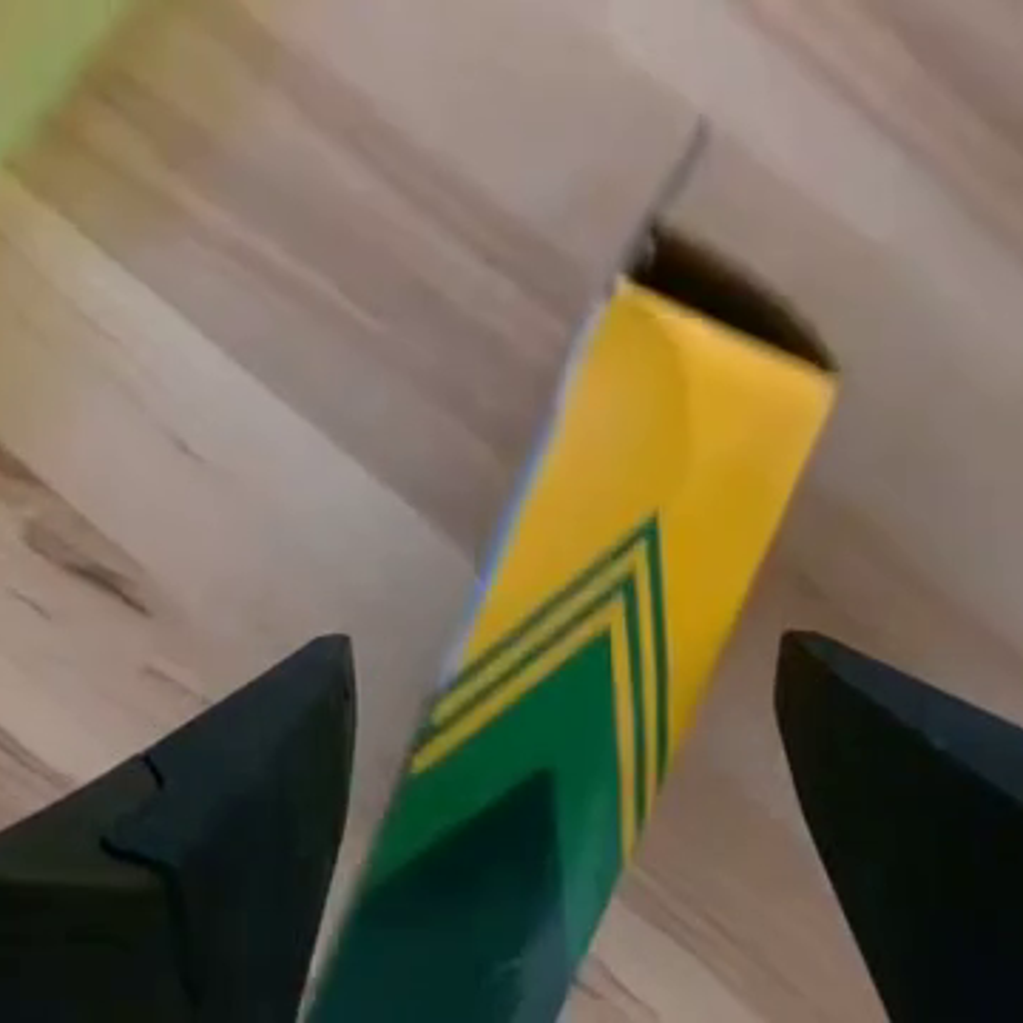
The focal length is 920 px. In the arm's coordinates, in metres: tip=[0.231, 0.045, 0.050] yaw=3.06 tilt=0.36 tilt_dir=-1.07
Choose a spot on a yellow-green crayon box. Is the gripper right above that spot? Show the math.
Yellow-green crayon box: pixel (660, 541)
Where the gripper would land: (580, 671)
Gap right in the picture ≈ 0.010 m
Gap up in the picture ≈ 0.017 m
Picture right, in the arm's axes = (cos(yaw), sin(yaw)) = (cos(3.06), sin(3.06)) = (-0.997, 0.082)
Picture up, in the arm's axes = (-sin(yaw), cos(yaw)) = (-0.082, -0.997)
Move = gap right · picture right + gap up · picture up = 0.010 · (-0.997, 0.082) + 0.017 · (-0.082, -0.997) = (-0.011, -0.016) m
Target = tip + move = (0.231, 0.045) + (-0.011, -0.016) = (0.220, 0.029) m
Distance to move = √((-0.011)² + (-0.016)²) = 0.019 m
Lined up (within 0.02 m)? 0.019 < 0.02, so yes
